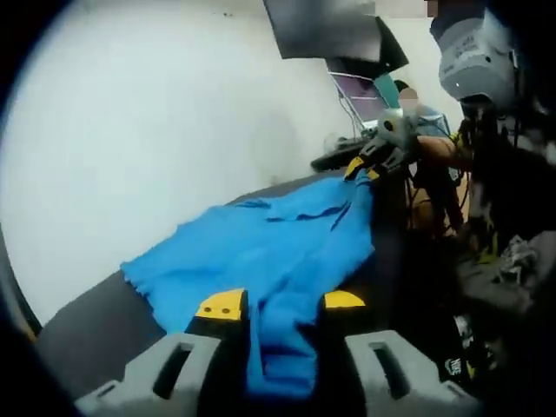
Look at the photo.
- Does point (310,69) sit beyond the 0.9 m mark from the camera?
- Yes.
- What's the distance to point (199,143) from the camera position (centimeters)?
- 73.2 cm.
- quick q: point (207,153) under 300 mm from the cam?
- No.
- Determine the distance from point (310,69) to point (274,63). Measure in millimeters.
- 717 mm.
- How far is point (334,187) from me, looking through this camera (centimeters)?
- 32.7 cm.
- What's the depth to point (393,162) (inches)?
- 11.2 in.
